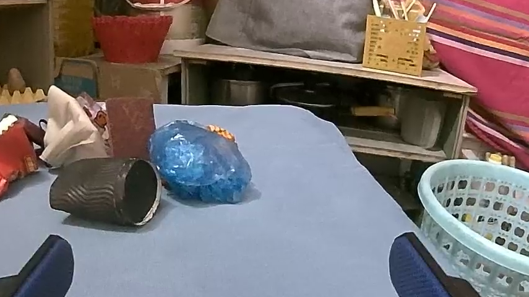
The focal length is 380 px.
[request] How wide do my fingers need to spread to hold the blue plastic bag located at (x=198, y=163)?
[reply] About 71 mm
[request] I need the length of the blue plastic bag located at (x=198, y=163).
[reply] About 107 mm
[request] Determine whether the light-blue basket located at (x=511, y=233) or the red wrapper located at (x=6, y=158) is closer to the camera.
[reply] The red wrapper
